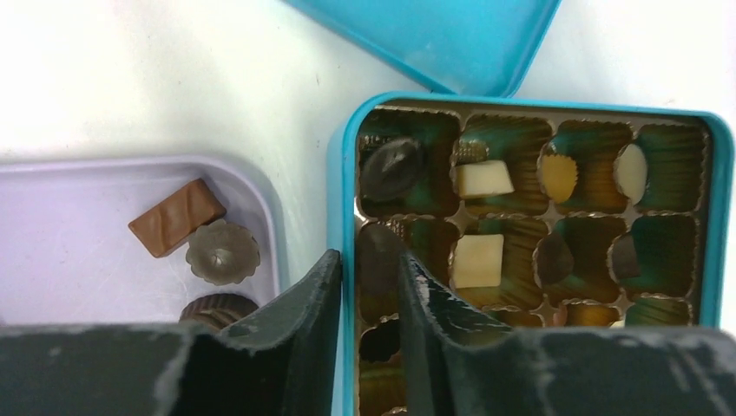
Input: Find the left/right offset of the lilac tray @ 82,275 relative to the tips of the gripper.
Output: left by 129 mm
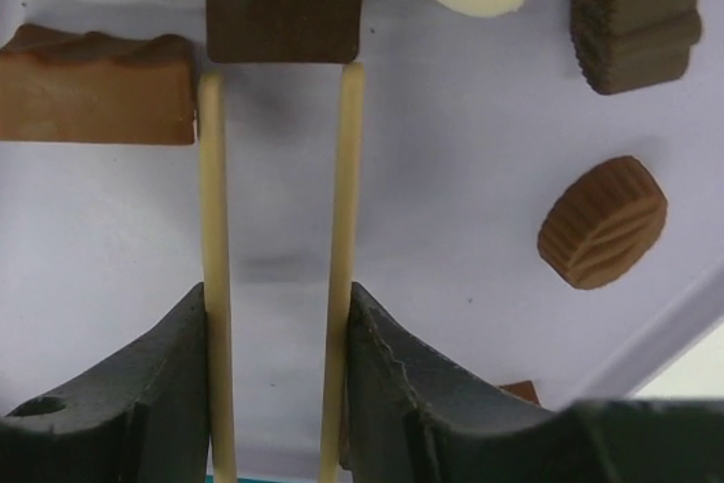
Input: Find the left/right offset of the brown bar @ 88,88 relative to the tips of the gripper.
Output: left by 32 mm
